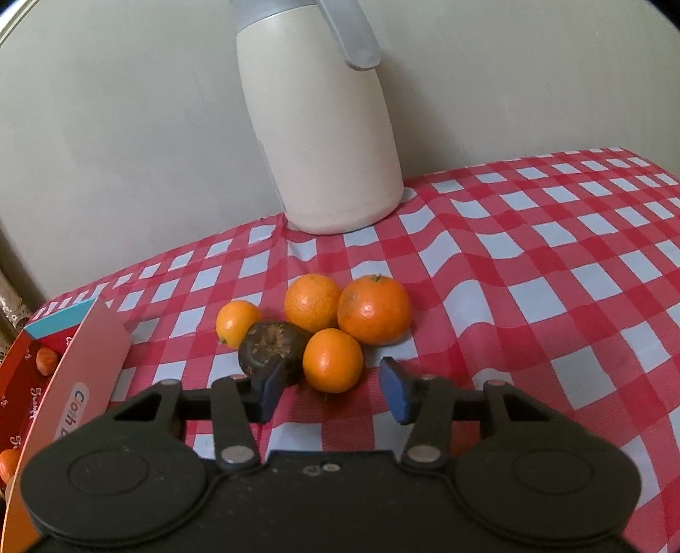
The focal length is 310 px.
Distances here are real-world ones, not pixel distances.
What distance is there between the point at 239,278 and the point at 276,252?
0.04 m

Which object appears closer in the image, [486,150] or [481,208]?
[481,208]

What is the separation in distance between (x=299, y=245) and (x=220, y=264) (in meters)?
0.09

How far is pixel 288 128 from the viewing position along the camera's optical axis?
0.767 ft

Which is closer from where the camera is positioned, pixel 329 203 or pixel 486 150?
pixel 329 203

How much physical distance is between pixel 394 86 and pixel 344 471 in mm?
392

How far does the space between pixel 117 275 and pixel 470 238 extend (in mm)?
458

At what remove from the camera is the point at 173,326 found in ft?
0.84

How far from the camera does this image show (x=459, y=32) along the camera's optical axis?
0.883ft

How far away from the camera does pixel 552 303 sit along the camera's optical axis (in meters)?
0.16

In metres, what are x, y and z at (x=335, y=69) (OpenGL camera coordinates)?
(0.004, 0.170, -0.204)

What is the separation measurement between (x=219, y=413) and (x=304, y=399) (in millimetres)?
97

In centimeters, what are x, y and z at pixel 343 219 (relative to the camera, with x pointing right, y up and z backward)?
(1.2, 6.3, -28.0)

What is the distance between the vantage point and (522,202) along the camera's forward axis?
254 millimetres

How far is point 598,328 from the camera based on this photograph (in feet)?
0.45

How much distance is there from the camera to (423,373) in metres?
0.16

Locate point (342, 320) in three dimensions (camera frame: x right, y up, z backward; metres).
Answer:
(0.006, -0.017, -0.170)

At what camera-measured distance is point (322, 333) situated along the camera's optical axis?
0.525ft

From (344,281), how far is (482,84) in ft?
1.06

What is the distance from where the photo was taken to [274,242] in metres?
0.31

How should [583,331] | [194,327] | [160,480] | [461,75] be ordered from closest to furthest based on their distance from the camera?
[160,480], [583,331], [194,327], [461,75]

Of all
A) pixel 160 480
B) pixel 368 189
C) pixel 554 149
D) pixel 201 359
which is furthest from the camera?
pixel 554 149

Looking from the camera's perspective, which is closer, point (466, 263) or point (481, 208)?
point (466, 263)
